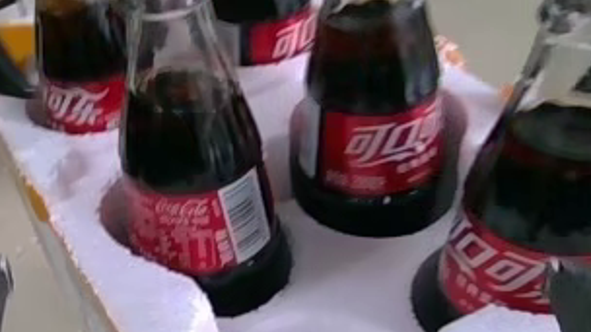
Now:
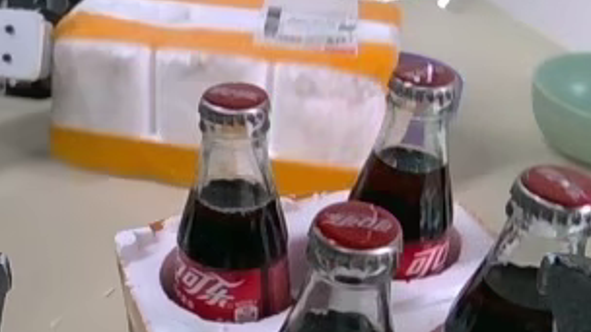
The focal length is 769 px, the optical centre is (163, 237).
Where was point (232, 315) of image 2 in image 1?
[102, 129]
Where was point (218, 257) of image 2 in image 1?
[76, 68]
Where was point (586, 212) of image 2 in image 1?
out of view
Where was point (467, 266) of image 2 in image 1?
hidden
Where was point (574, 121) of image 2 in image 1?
out of view
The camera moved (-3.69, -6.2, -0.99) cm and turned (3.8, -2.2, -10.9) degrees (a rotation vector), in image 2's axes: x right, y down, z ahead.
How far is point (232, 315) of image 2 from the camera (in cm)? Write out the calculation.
Same point in image 1: (102, 129)
Lens distortion: small
Corrected for the turn = (102, 129) rotated by (-3.8, 2.2, 10.9) degrees = (148, 174)
Shift in y = 174 − 315 = -141 px
Pixels from centre = 174 − 237 = -63 px
Depth = (focal length × move down − pixels from centre × move ahead) ÷ shift = (769 × (-6.2) − (-63) × (-0.99)) ÷ (-141) = (-4767.8 − 62.37) ÷ (-141) = -4830.17 ÷ (-141) = 34.3 cm
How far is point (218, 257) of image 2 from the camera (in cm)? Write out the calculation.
Same point in image 1: (76, 68)
Lens distortion: small
Corrected for the turn = (76, 68) rotated by (-3.8, 2.2, 10.9) degrees = (135, 111)
Shift in y = 111 − 257 = -146 px
Pixels from centre = 111 − 237 = -126 px
Depth = (focal length × move down − pixels from centre × move ahead) ÷ shift = (769 × (-6.2) − (-126) × (-0.99)) ÷ (-146) = (-4767.8 − 124.74) ÷ (-146) = -4892.54 ÷ (-146) = 33.5 cm
